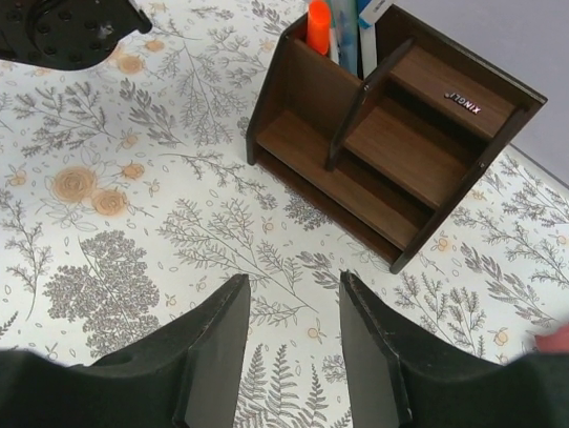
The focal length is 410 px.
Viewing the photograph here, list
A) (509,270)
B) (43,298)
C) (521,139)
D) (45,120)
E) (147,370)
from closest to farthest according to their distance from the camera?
1. (147,370)
2. (43,298)
3. (509,270)
4. (45,120)
5. (521,139)

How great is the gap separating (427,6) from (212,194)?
325 mm

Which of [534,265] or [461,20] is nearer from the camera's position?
[534,265]

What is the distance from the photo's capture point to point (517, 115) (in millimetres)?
306

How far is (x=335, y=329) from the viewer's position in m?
0.354

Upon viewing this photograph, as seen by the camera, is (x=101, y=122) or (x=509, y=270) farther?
(x=101, y=122)

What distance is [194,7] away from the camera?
1.726ft

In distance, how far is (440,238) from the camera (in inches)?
15.86

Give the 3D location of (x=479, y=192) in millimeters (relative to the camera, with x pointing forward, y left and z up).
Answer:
(431, -207, 22)

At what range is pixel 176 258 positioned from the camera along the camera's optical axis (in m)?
0.374

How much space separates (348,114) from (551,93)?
0.259m

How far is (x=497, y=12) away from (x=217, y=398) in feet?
1.562

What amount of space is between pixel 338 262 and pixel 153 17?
0.377m

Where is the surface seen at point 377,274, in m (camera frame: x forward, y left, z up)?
(0.380, -0.087, -0.057)

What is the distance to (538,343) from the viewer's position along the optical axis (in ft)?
1.124

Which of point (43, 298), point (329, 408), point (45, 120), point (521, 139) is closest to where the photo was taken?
point (329, 408)

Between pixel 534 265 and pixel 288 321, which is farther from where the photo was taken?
pixel 534 265

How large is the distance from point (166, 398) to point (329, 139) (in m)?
0.345

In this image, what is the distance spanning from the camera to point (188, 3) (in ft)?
1.736

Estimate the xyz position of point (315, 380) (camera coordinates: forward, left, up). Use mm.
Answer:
(334, -26, -137)

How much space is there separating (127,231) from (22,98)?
0.654ft

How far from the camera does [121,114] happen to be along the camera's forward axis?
17.42 inches

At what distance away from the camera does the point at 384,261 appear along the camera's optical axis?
38.7 centimetres
